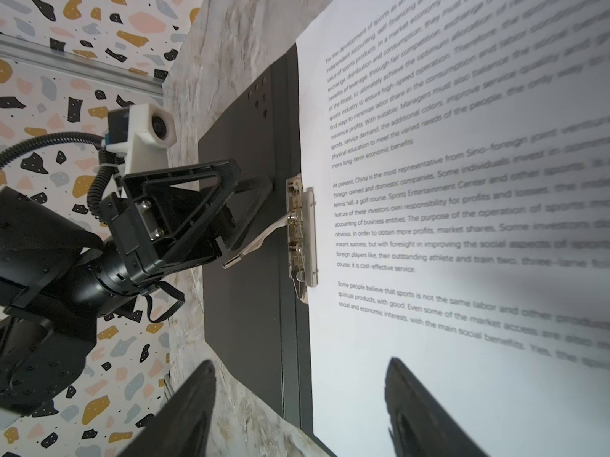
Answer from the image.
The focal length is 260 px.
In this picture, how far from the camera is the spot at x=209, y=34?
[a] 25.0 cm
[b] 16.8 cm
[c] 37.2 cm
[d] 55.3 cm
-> [c]
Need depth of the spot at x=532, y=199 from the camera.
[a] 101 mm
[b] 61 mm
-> [a]
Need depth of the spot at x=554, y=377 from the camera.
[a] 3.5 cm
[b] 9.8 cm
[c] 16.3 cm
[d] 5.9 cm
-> [b]
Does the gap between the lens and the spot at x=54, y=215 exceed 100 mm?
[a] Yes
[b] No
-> [a]
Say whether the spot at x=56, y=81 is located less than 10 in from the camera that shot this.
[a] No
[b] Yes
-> [a]
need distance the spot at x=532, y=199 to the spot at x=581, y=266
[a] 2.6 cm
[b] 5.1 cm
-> [a]
